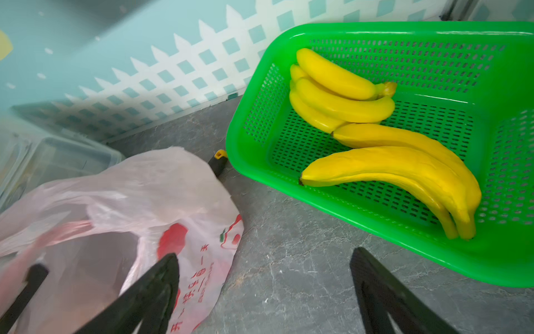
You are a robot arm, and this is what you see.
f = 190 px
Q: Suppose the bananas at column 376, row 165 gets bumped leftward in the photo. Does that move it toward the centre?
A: yes
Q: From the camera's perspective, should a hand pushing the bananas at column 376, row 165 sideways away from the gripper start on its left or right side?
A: left
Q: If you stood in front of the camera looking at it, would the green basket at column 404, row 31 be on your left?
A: yes
